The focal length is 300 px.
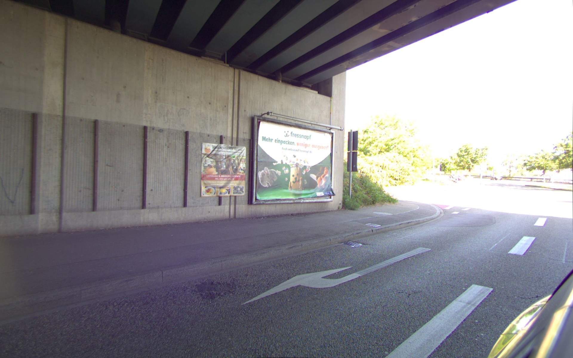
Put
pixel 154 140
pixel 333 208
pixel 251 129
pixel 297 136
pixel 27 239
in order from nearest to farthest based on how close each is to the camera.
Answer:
pixel 27 239 → pixel 154 140 → pixel 251 129 → pixel 297 136 → pixel 333 208

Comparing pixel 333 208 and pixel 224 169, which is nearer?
pixel 224 169

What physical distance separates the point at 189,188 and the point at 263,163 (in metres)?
2.49

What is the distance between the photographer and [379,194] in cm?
1510

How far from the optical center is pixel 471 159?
49.3 m

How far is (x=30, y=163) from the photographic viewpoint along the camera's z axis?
19.7 feet

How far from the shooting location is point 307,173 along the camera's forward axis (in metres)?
10.9

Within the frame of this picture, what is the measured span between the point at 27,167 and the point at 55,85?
5.71 ft

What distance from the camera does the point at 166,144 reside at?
7739 millimetres

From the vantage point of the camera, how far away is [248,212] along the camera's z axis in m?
9.43

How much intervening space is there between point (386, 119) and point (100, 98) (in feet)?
198

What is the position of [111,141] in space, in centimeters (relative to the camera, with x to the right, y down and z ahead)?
(-400, -77, 693)

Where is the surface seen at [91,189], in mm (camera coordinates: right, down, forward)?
(-4324, 304, 6686)

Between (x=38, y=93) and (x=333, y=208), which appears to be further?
(x=333, y=208)

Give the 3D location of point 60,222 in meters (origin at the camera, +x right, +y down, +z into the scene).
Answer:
(-4.75, 0.97, 6.35)

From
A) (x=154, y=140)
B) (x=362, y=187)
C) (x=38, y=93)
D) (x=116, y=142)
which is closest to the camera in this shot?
(x=38, y=93)

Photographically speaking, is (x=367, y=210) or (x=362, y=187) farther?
(x=362, y=187)

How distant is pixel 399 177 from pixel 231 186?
149ft

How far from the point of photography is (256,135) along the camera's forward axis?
369 inches

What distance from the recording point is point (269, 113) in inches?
366

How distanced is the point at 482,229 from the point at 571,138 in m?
52.1

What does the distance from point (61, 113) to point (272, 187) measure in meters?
5.88

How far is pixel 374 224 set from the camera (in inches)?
354
